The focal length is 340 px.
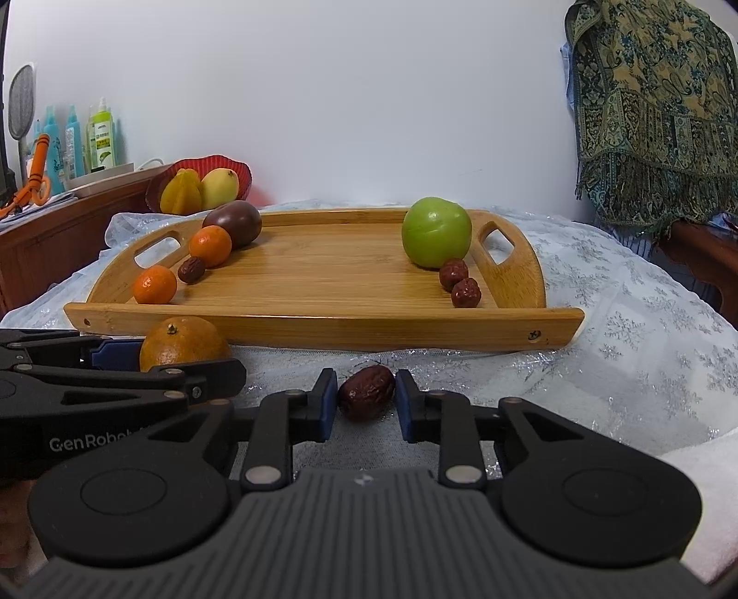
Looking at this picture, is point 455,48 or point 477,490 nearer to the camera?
point 477,490

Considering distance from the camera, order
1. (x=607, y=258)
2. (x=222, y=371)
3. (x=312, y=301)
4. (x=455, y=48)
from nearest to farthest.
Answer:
(x=222, y=371), (x=312, y=301), (x=607, y=258), (x=455, y=48)

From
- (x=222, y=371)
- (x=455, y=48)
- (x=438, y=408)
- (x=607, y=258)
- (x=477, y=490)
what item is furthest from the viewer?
(x=455, y=48)

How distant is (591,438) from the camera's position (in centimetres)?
6.1

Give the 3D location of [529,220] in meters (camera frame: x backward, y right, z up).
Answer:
(-0.501, 0.264, 0.121)

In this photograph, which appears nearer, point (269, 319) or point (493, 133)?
point (269, 319)

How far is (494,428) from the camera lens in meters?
0.088

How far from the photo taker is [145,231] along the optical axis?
466 millimetres

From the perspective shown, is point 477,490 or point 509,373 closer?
point 477,490

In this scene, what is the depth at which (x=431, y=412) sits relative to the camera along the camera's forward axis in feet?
0.328

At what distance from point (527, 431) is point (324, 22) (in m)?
0.802

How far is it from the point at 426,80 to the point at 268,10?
0.402m

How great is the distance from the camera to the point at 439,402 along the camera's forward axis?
98mm

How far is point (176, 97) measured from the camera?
65.0cm

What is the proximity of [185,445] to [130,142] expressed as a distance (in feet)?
3.237

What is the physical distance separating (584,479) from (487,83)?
76.0 centimetres

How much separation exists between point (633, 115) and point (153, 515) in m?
0.784

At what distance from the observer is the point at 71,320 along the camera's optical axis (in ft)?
0.697

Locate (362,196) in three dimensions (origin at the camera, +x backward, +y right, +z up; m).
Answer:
(-0.734, -0.008, 0.217)

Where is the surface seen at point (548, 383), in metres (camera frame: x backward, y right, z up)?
(-0.166, 0.100, -0.048)

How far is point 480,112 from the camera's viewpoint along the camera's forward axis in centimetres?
62.5

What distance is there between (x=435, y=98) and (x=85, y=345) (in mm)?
718

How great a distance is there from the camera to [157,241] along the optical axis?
329 mm
